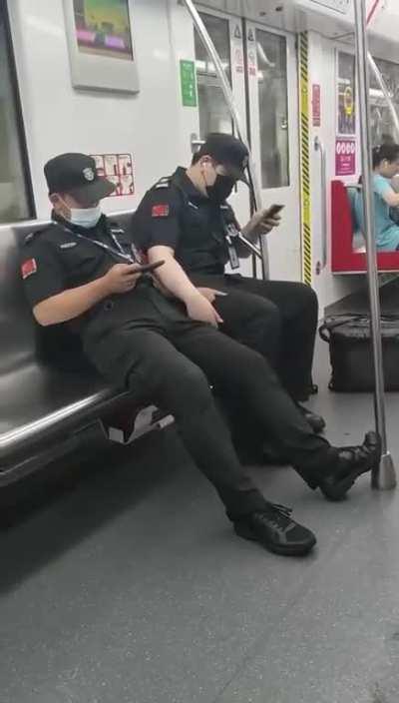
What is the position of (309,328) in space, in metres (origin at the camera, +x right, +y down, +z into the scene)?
(0.49, -0.10, 3.07)

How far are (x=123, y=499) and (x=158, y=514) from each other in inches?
7.8

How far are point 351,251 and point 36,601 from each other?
421cm

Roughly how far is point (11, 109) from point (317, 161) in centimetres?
307

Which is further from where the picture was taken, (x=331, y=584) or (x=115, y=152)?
(x=115, y=152)

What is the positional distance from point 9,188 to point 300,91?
2.98 m

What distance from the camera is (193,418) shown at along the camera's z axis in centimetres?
217

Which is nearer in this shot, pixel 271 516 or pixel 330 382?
pixel 271 516

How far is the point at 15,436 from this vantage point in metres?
1.96

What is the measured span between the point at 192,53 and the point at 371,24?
229cm

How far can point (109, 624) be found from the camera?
1925 millimetres

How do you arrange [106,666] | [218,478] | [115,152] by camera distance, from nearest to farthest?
[106,666] → [218,478] → [115,152]

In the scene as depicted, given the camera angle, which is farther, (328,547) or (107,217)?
(107,217)

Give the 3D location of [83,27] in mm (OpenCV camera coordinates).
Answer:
(-527, -1469, 3156)

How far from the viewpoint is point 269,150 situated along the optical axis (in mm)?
5066

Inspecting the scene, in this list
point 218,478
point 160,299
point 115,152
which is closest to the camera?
point 218,478

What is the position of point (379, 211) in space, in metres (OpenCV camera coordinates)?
(1.37, -1.06, 5.28)

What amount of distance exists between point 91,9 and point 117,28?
20 cm

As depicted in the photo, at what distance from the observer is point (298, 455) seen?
2.38 metres

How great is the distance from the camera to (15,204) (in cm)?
304

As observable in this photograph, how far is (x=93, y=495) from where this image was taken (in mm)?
2709

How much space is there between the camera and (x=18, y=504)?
2648 mm

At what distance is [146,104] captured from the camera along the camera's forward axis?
3.62 metres
